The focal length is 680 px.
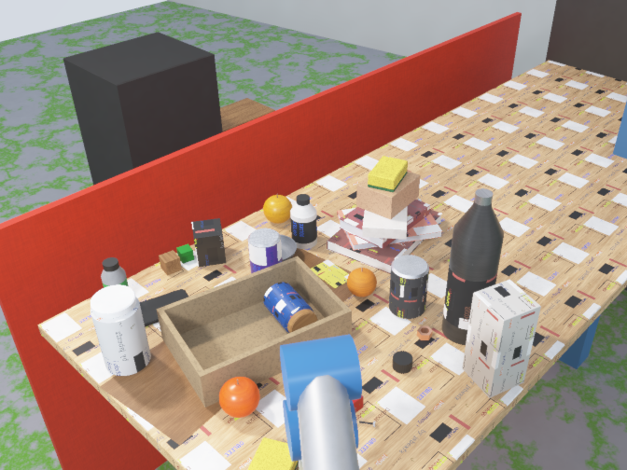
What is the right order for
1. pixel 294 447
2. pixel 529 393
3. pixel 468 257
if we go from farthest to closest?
pixel 529 393 → pixel 468 257 → pixel 294 447

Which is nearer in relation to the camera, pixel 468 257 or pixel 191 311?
pixel 468 257

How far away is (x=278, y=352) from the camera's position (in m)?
1.193

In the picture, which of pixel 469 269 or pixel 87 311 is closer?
pixel 469 269

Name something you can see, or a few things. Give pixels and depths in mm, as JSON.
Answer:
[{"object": "box", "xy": [209, 242], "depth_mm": 1456}, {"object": "cube", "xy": [185, 254], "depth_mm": 1488}, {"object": "bottle", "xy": [303, 223], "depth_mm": 1492}]

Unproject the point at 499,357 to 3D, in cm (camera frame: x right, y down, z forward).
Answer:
(30.9, 20.4, 110.7)

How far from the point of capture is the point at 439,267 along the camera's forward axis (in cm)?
146.8

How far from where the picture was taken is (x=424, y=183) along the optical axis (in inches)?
69.36

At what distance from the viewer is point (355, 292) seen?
1367 mm

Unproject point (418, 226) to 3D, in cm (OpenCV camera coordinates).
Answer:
(23.9, -2.0, 153.0)

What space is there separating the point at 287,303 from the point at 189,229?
0.551 m

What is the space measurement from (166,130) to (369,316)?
1.533m

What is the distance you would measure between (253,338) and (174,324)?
149mm

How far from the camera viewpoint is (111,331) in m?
1.160

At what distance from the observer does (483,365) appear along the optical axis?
3.766ft

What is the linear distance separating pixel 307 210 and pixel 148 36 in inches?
64.27

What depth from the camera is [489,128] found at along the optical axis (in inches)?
79.54

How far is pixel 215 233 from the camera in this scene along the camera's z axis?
1.454 m
